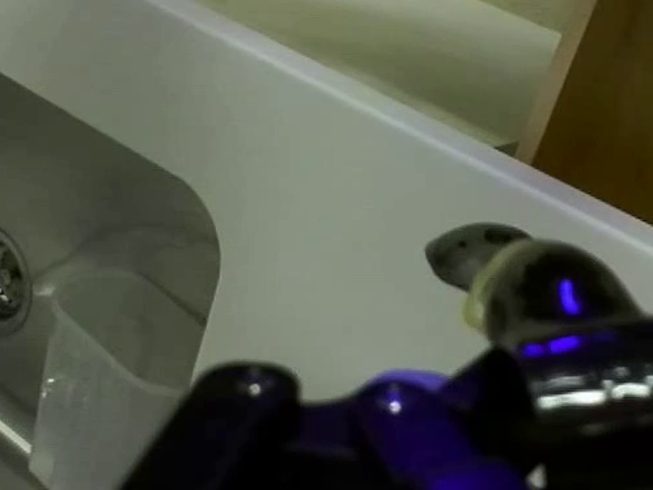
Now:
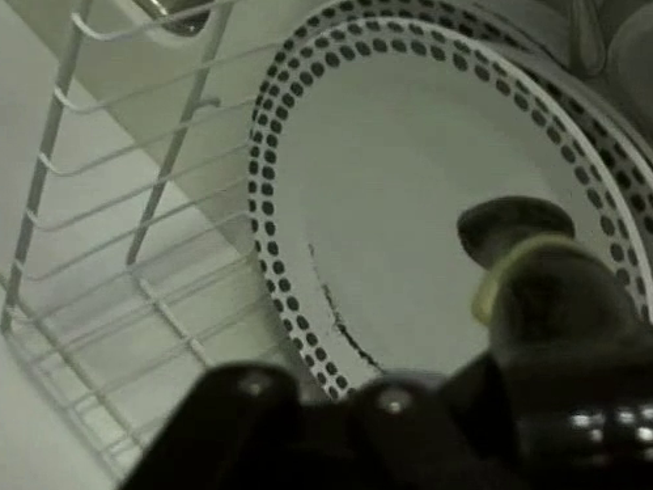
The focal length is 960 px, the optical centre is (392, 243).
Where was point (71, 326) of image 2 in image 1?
out of view
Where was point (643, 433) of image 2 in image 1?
on the gripper
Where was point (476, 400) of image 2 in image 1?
on the gripper
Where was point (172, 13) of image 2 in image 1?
out of view
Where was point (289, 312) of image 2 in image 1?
out of view
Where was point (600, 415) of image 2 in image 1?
on the gripper
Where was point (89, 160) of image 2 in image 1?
out of view
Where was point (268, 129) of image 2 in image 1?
out of view
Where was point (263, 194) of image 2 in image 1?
out of view
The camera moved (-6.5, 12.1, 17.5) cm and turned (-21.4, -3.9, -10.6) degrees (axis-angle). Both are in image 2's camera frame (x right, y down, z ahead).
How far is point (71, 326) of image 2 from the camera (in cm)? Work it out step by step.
Same point in image 1: out of view, so can't triangulate
Estimated depth: about 62.6 cm
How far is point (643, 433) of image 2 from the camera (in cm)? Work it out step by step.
Same point in image 1: it moves with the camera, so can't triangulate
Estimated depth: about 12.2 cm
